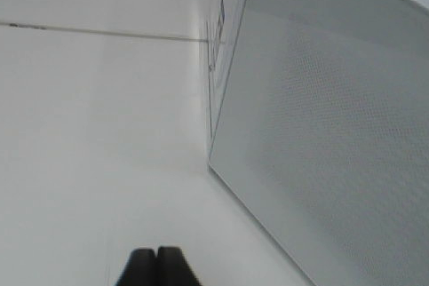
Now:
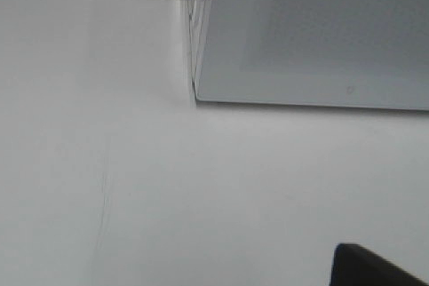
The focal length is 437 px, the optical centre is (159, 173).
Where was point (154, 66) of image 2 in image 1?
[169, 123]
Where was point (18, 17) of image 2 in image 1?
[18, 59]
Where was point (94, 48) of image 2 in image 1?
[102, 99]
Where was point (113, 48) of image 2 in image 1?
[123, 100]
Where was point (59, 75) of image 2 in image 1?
[61, 133]
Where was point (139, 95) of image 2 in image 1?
[151, 160]
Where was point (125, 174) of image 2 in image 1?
hidden
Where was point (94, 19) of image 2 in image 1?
[103, 64]
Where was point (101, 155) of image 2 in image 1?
[105, 239]
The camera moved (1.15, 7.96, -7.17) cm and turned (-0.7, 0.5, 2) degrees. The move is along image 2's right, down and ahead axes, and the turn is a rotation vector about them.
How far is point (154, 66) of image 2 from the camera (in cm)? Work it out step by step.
In image 1: (169, 123)
Lens distortion: small
Corrected for the turn = (169, 123) rotated by (0.7, -0.5, -2) degrees = (163, 117)
Disparity in y = 117 − 66 = 51 px
Pixels from centre = 117 − 173 = -56 px
Depth = (focal length × move down − pixels from centre × move ahead) ÷ disparity = (437 × 7.96 − (-56) × (-7.17)) ÷ 51 = (3478.52 − 401.52) ÷ 51 = 3077 ÷ 51 = 60.3 cm
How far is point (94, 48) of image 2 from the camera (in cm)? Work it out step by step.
In image 1: (102, 99)
Lens distortion: small
Corrected for the turn = (102, 99) rotated by (0.7, -0.5, -2) degrees = (95, 96)
Disparity in y = 96 − 48 = 48 px
Pixels from centre = 96 − 173 = -77 px
Depth = (focal length × move down − pixels from centre × move ahead) ÷ disparity = (437 × 7.96 − (-77) × (-7.17)) ÷ 48 = (3478.52 − 552.09) ÷ 48 = 2926.43 ÷ 48 = 61.0 cm
